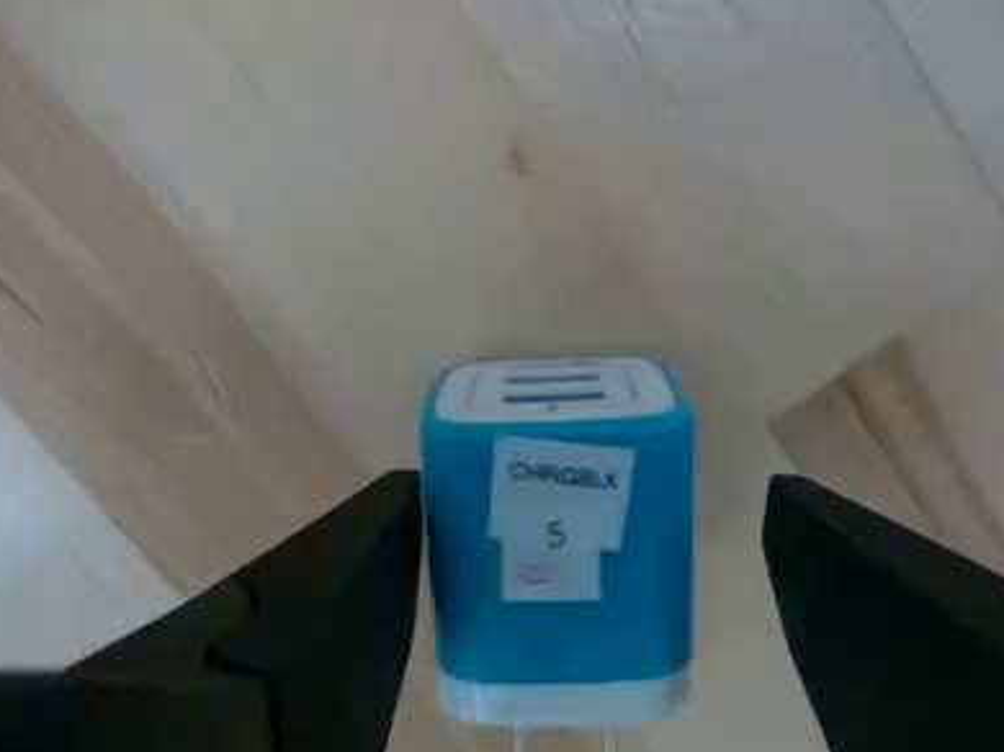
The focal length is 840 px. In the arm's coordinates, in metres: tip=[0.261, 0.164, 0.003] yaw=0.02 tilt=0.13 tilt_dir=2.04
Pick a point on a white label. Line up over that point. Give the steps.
White label: pixel (557, 539)
Where the gripper would land: (601, 508)
Gap right in the picture ~ -0.006 m
Gap up in the picture ~ 0.006 m (measured in the arm's xy plane; from this camera angle, the point appears below the landing spot)
Picture right, in the arm's axes = (cos(yaw), sin(yaw)) = (cos(0.02), sin(0.02)) = (1.000, 0.020)
Picture up, in the arm's axes = (-sin(yaw), cos(yaw)) = (-0.020, 1.000)
Move = gap right * picture right + gap up * picture up = -0.006 * (1.000, 0.020) + 0.006 * (-0.020, 1.000) = (-0.006, 0.006) m
Goal = tip + move = (0.261, 0.164) + (-0.006, 0.006) = (0.255, 0.170) m
Length of the move = sqrt((-0.006)**2 + 0.006**2) = 0.008 m
Lined up before the move (within 0.02 m)? 0.008 < 0.02, so yes
